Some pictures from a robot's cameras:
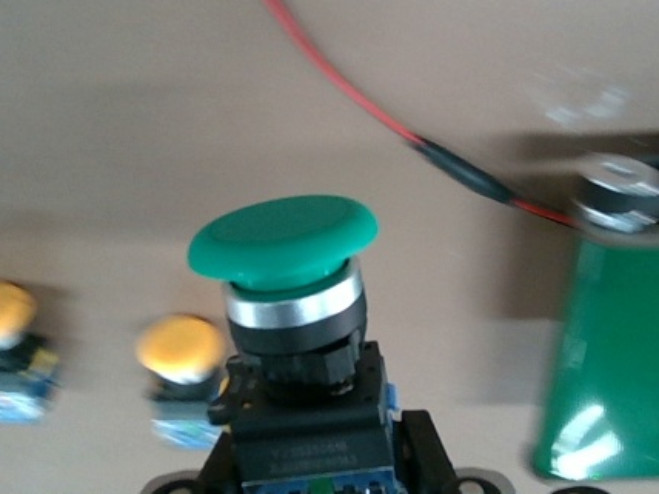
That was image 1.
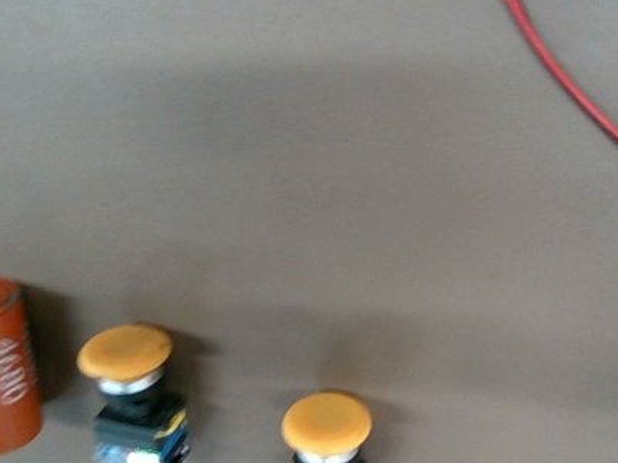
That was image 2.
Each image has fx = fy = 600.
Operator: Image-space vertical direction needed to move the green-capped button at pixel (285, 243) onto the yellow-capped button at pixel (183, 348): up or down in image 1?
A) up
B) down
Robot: B
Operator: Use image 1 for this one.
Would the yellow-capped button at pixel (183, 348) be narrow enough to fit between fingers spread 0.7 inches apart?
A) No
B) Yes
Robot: A
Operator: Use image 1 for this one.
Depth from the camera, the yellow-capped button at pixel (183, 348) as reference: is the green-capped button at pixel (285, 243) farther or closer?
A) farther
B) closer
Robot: B
